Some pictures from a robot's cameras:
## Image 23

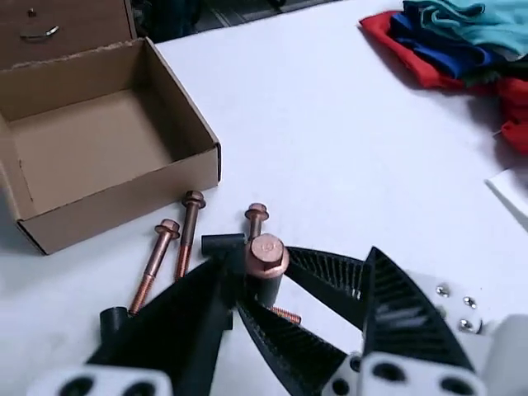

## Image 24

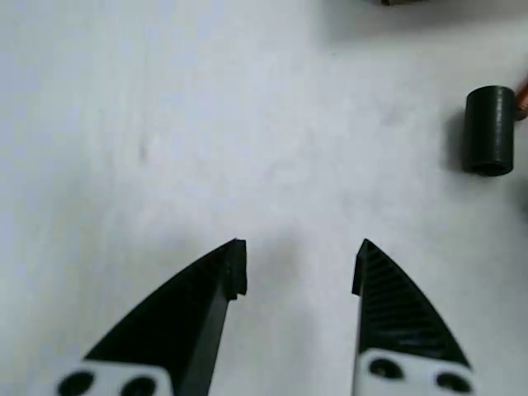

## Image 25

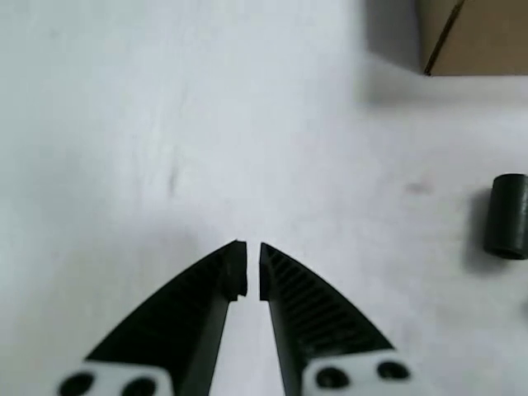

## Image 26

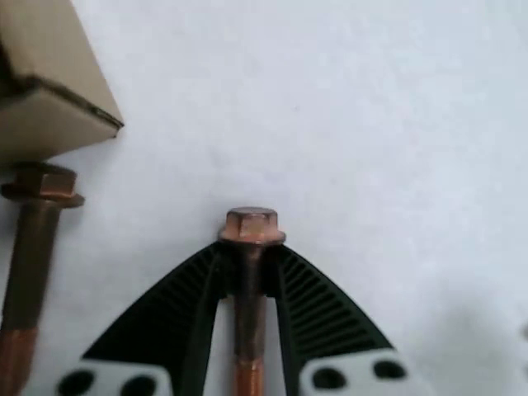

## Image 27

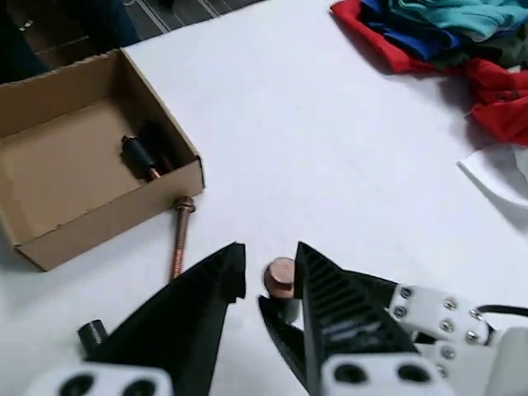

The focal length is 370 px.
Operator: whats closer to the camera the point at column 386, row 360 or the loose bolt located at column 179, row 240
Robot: The point at column 386, row 360
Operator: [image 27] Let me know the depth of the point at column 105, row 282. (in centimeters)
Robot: 29.7cm
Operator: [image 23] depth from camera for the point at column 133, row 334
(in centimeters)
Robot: 8.7cm
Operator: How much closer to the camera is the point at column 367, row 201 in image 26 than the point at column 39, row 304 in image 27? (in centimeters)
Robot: 15.8cm
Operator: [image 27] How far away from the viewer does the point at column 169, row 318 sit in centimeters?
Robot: 9.4cm
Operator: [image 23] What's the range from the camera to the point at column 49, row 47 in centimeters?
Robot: 115.5cm
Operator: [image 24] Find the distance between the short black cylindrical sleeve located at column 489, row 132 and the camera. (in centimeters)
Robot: 14.6cm
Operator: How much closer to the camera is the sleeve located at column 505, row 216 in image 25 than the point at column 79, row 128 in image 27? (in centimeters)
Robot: 21.8cm
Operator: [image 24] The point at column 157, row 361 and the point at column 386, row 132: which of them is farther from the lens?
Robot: The point at column 386, row 132
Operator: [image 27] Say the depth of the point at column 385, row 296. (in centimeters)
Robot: 16.3cm
